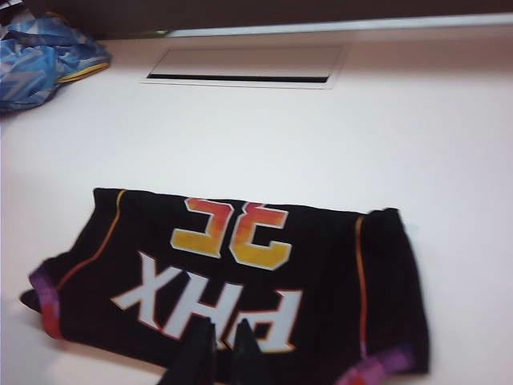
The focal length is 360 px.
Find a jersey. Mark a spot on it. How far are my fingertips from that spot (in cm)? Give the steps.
Where the fingertips would meet: pixel (227, 333), depth ≈ 9.6 cm
Jersey: pixel (321, 281), depth ≈ 37.1 cm
Forward = object depth - fingertip depth = 37.1 - 9.6 = 27.5 cm
Right of the fingertips ≈ 7.1 cm
Down from the fingertips ≈ 5.4 cm
Total distance = sqrt(forward^2 + right^2 + down^2) = sqrt(27.5^2 + 7.1^2 + 5.4^2) = 28.9 cm
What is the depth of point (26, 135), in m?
0.720
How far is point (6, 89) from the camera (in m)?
0.737
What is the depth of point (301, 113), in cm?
54.4
